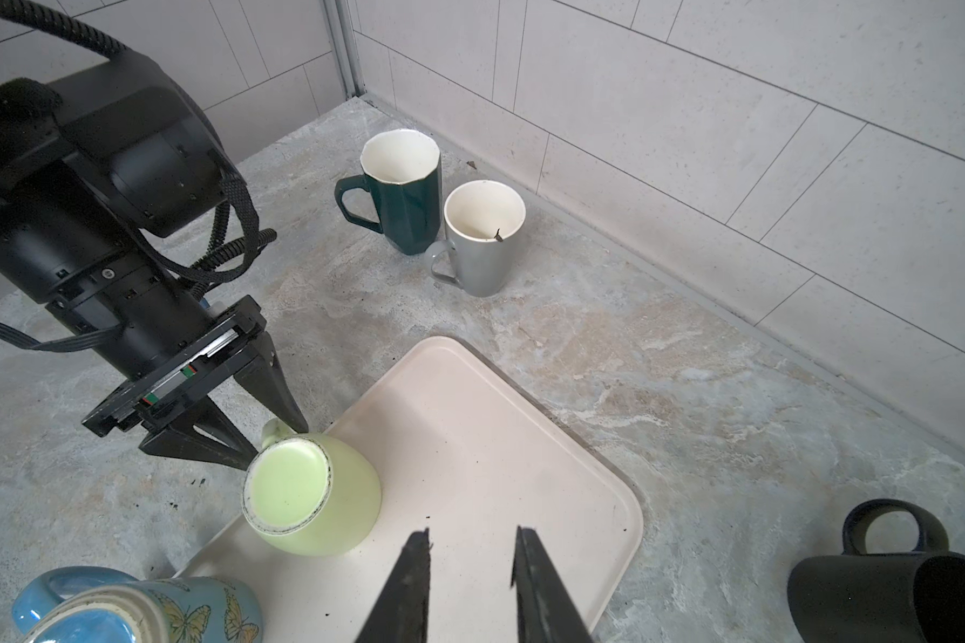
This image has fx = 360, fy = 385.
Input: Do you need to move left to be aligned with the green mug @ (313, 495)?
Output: Yes
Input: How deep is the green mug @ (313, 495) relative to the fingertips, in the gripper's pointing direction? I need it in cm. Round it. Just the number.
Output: 11
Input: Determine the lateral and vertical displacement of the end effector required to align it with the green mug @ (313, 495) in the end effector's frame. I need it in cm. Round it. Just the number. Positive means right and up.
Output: -10, -10
